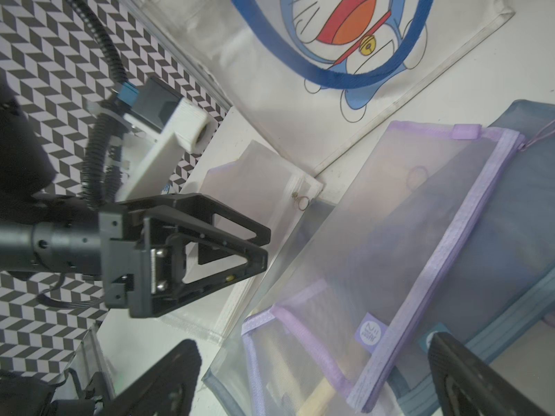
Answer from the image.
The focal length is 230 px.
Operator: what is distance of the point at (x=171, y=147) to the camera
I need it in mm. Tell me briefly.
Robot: Looks like 183 millimetres.
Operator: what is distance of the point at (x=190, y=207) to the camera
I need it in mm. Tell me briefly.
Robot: Looks like 231 millimetres.
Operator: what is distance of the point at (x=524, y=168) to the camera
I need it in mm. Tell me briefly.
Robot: Looks like 153 millimetres.
